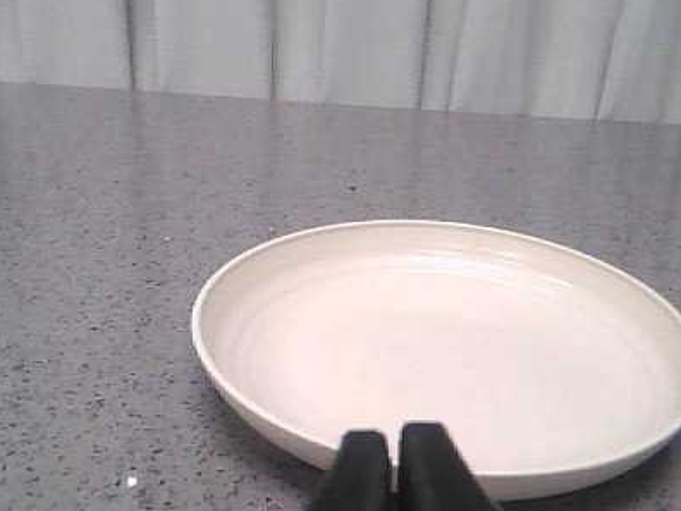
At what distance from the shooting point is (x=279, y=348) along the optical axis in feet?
1.132

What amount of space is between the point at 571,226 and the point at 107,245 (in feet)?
0.869

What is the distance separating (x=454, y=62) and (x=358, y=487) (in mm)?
676

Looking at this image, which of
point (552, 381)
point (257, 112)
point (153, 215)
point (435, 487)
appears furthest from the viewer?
point (257, 112)

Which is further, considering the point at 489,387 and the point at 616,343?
the point at 616,343

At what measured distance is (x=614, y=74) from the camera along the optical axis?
0.731 meters

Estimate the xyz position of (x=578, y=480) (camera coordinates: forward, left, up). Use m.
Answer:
(0.257, -0.073, -0.069)

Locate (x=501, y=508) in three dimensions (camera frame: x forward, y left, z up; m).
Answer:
(0.272, -0.052, -0.082)

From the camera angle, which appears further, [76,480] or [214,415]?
[214,415]

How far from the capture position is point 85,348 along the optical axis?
35.7 cm

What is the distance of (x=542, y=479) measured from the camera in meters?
0.249

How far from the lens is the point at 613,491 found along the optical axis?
283 mm

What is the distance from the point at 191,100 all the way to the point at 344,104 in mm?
130

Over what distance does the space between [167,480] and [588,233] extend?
0.308 m

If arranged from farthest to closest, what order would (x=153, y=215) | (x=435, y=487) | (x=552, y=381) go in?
(x=153, y=215) > (x=552, y=381) > (x=435, y=487)

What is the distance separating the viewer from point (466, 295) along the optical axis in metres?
0.390

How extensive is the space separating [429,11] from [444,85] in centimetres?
6.4

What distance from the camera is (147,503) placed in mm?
274

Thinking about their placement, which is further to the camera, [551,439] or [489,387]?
[489,387]

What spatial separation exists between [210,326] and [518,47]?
0.487 metres

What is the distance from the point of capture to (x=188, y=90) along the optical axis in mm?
752

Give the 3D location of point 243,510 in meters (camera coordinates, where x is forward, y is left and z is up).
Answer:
(0.271, 0.030, -0.080)

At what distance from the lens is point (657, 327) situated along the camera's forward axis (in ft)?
1.133
